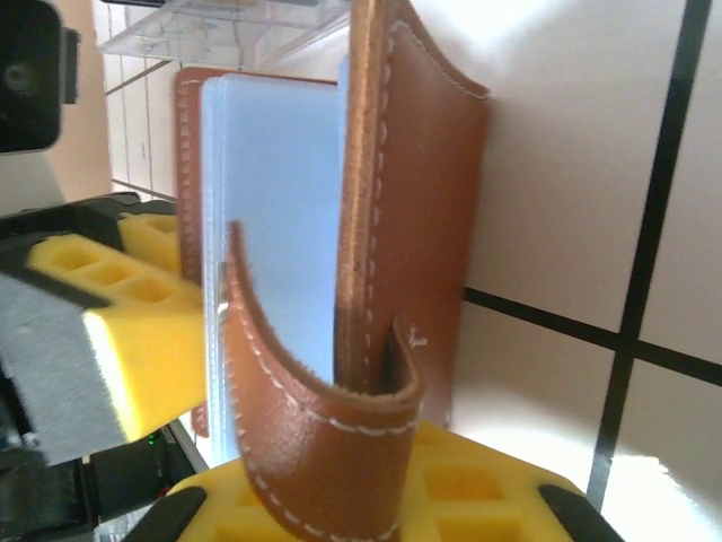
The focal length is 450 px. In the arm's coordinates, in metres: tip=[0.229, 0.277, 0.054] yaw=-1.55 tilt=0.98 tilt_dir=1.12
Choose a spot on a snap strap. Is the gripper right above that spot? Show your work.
Snap strap: at (305, 395)
Where the gripper would land: (500, 394)
Offset right in the picture: about 0.030 m (measured in the arm's xy plane; from this camera angle, the point appears left of the landing spot)
Offset up in the picture: about 0.025 m
Picture right, in the arm's axes = (cos(yaw), sin(yaw)) = (cos(-1.55), sin(-1.55)) = (0.021, -1.000)
Picture up, in the arm's axes = (-sin(yaw), cos(yaw)) = (1.000, 0.021)
Move = offset right * picture right + offset up * picture up = 0.030 * (0.021, -1.000) + 0.025 * (1.000, 0.021) = (0.026, -0.029) m
Goal = tip + move = (0.229, 0.277) + (0.026, -0.029) = (0.255, 0.248) m
Distance to move = sqrt(0.026^2 + (-0.029)^2) = 0.039 m
Lined up (within 0.02 m)? 0.039 >= 0.02, so no
